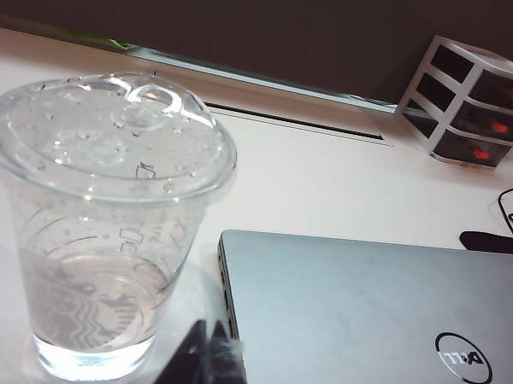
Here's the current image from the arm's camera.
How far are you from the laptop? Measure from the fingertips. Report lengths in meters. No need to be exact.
About 0.20 meters
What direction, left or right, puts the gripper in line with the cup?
Left
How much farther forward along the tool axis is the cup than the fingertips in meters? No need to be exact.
About 0.06 meters
